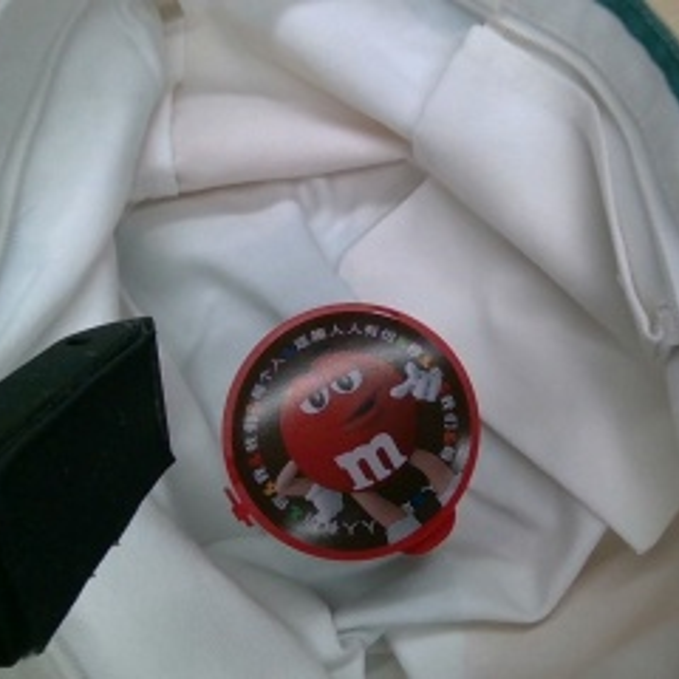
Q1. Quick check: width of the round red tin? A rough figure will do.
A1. Roughly 0.06 meters

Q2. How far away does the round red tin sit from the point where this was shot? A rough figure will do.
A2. Roughly 0.15 meters

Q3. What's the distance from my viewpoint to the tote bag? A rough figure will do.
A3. Roughly 0.22 meters

